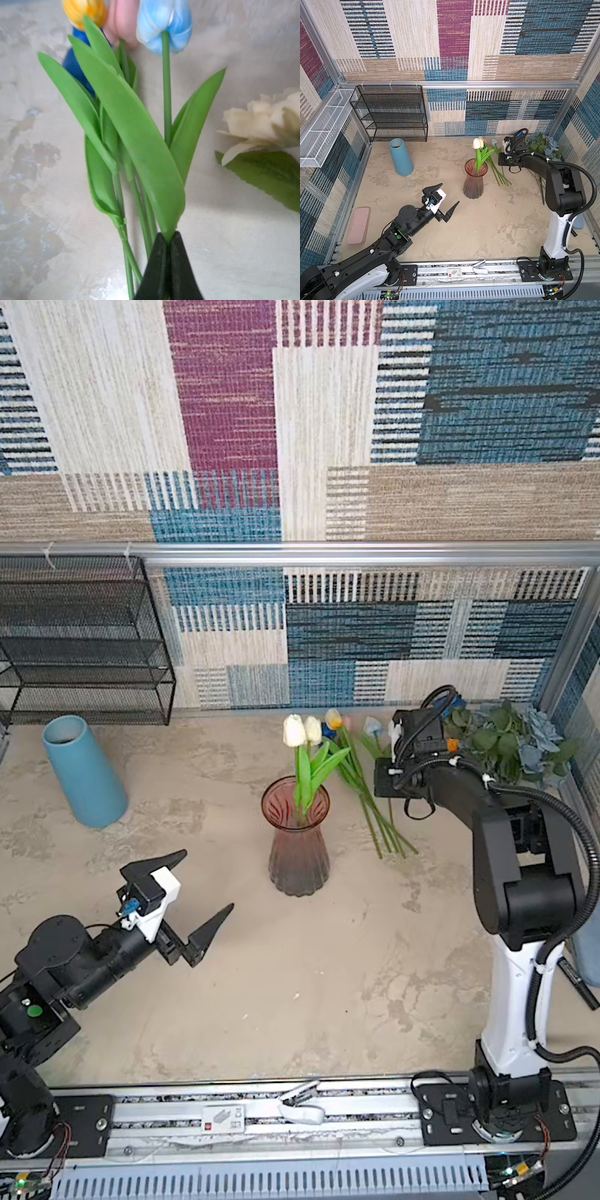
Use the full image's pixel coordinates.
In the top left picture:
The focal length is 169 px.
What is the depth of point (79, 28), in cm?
14.4
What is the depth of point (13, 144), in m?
0.193
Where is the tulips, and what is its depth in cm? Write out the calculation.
Position in the image: (164, 23)
Edges: (136, 27), (192, 27)
Span in pixels = 192 − 136 = 56 px
True span ≈ 3.4 cm
Distance = focal length × true span / span in pixels = 169 × 3.4 / 56 = 10.3 cm
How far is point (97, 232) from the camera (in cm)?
15.8
